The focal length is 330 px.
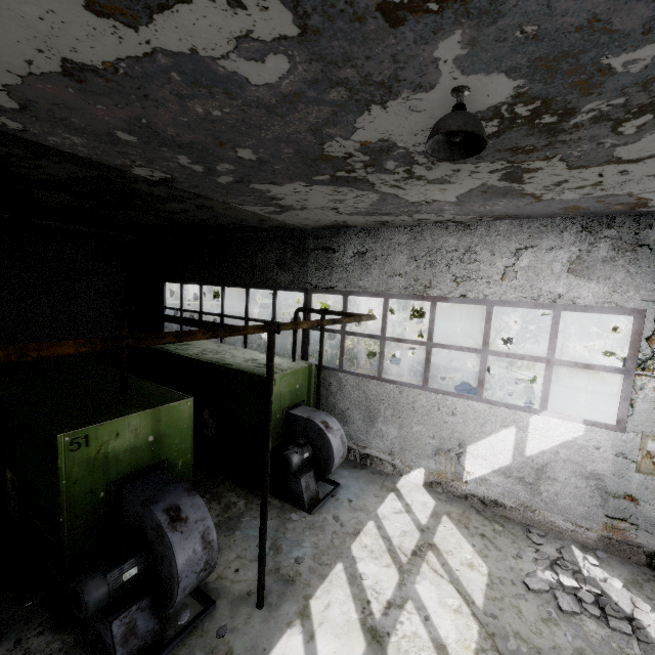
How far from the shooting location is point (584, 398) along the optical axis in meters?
18.4

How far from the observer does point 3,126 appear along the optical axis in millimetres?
4172

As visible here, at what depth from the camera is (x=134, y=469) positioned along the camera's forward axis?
520 centimetres

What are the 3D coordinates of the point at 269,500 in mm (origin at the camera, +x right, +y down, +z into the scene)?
(-1384, 4151, 7836)

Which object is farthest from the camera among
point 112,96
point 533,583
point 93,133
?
point 533,583

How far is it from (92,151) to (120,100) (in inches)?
78.4

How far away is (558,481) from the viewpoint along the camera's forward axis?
284 inches

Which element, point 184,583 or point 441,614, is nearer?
point 184,583

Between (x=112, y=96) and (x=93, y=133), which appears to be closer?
(x=112, y=96)

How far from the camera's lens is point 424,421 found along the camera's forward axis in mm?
8719

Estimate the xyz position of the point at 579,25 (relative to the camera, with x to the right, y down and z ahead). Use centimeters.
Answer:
(164, -196, 213)

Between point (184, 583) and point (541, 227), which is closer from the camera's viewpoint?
point (184, 583)

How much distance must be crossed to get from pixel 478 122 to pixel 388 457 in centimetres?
858

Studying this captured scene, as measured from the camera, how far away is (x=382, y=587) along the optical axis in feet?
18.7

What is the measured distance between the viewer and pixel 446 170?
4715mm

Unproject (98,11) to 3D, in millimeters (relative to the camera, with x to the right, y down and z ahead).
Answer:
(-1580, -2180, 2262)

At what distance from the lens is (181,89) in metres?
3.12

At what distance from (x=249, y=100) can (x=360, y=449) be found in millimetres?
8996

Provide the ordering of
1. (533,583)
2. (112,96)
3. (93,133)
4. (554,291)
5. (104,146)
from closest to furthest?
1. (112,96)
2. (93,133)
3. (104,146)
4. (533,583)
5. (554,291)

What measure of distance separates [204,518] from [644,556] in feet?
27.9

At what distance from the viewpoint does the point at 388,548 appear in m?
6.62

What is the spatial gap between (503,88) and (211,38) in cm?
241

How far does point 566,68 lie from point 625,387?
259 inches
